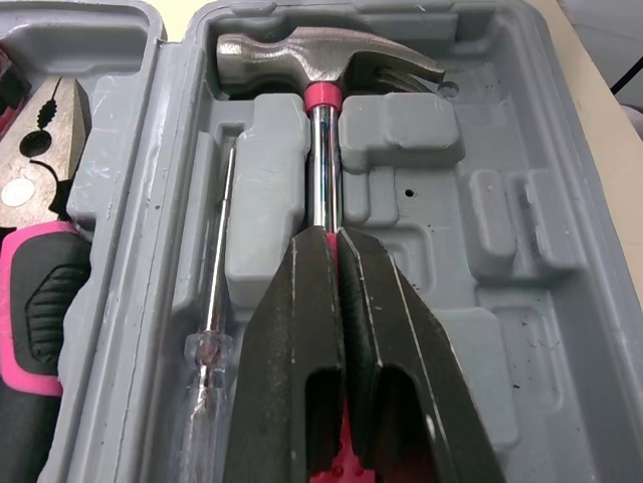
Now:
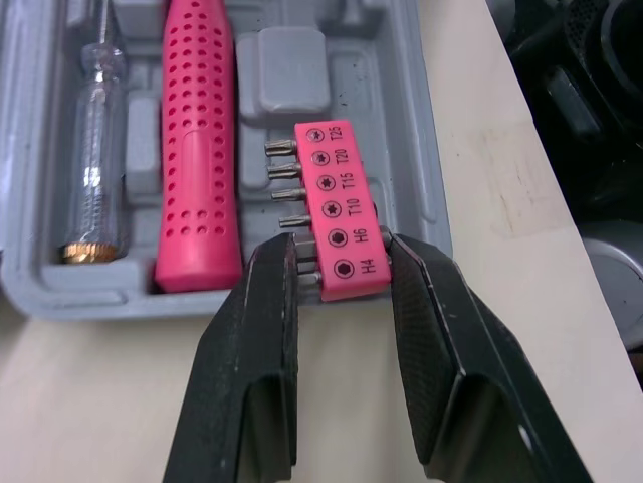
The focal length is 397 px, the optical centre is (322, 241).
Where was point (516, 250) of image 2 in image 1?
out of view
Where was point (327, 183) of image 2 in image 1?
out of view
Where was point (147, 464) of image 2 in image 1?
out of view
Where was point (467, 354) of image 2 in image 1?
on the gripper
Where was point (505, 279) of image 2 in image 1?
out of view
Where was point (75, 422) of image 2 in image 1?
out of view
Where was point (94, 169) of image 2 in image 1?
out of view
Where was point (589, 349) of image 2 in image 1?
out of view
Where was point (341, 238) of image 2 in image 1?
out of view
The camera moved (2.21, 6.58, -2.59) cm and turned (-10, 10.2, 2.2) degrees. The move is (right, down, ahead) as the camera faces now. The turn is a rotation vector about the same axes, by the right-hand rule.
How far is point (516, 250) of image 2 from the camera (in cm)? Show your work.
Match in image 1: out of view, so can't triangulate
Depth by eye ≈ 12.9 cm
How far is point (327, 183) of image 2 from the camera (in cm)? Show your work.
Match in image 1: out of view, so can't triangulate
Depth by eye ≈ 10.3 cm
